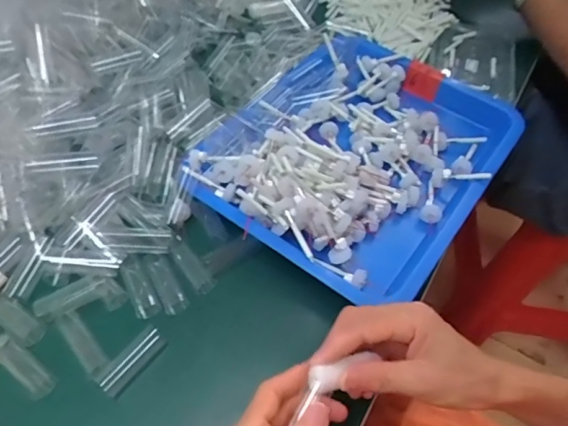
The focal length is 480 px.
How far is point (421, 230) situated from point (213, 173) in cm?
21.9

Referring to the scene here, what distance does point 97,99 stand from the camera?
20.55 inches

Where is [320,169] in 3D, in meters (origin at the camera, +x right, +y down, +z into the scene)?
(0.036, -0.043, 0.478)

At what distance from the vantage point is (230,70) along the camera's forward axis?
0.577 meters

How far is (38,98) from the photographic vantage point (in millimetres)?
489

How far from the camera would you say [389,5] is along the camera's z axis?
734 mm

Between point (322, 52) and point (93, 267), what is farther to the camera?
point (322, 52)

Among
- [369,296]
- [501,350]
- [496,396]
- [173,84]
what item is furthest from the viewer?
[501,350]

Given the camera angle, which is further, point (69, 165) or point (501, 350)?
point (501, 350)

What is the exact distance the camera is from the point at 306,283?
42.1cm

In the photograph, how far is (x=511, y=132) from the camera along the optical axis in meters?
0.559

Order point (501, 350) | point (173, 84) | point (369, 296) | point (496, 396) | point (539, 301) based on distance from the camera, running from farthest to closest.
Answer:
point (539, 301), point (501, 350), point (173, 84), point (369, 296), point (496, 396)

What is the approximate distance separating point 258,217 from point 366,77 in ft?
0.849

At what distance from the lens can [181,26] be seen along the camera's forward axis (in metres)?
0.613

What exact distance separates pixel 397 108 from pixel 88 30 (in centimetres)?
37.1

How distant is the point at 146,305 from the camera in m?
0.421

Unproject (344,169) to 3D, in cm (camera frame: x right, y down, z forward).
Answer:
(5.9, -4.3, 47.2)

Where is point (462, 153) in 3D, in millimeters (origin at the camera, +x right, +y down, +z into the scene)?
(209, -70, 566)

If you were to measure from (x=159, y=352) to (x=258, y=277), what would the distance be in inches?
4.10

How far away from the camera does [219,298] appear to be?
42.5 cm

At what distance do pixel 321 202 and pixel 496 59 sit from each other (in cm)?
43.1

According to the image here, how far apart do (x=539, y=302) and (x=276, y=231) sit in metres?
1.200

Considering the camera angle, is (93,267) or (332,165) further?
(332,165)
